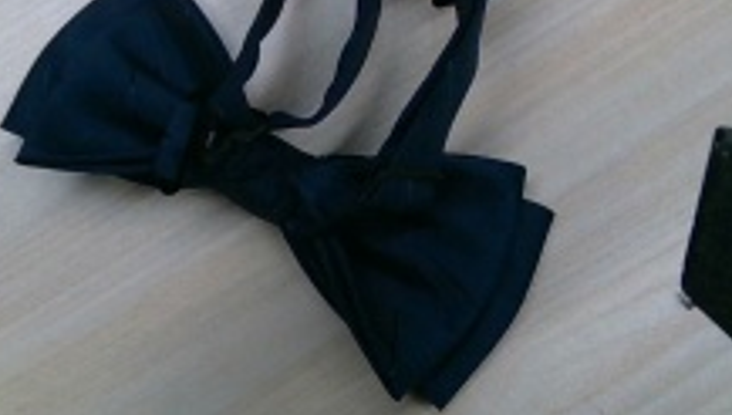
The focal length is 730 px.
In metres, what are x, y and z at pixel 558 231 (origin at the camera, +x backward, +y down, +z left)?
(-0.166, 0.005, -0.041)

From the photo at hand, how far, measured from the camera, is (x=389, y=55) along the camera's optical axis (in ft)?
0.550

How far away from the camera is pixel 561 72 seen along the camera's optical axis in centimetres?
16.9

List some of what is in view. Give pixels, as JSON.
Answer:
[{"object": "dark bow tie", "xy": [298, 150]}]

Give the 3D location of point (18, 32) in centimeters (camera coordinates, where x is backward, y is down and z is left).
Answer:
(-16.4, -4.2, 8.3)

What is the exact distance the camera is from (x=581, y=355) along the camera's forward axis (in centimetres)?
16.3

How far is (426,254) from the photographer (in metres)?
0.152

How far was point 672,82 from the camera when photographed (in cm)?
17.0

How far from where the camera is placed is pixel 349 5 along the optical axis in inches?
6.63

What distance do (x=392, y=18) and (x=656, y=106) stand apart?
0.062 m

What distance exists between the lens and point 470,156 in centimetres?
15.6

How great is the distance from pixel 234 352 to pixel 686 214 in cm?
10.2

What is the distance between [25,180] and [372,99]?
3.24 inches

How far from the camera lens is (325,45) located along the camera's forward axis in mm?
167

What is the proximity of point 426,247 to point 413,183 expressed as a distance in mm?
15
